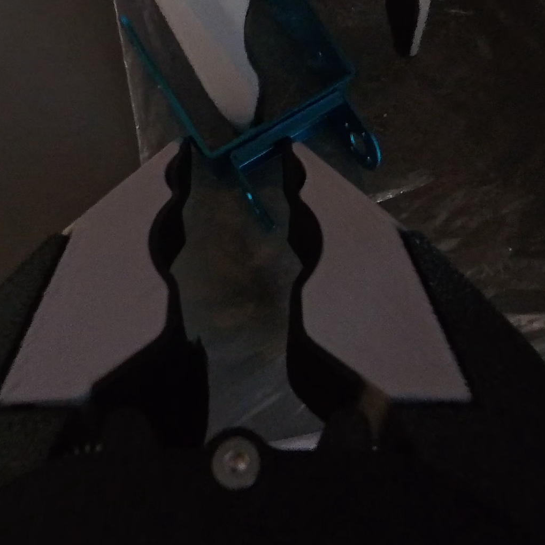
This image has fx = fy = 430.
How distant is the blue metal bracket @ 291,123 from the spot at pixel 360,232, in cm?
5.8 cm.
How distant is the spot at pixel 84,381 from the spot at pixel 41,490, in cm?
1.6 cm.
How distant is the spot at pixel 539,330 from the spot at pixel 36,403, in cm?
15.2 cm.
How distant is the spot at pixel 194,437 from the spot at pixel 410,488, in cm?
10.3 cm.
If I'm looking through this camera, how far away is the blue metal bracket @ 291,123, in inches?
5.3 in.
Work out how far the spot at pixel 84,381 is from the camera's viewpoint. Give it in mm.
67 mm.
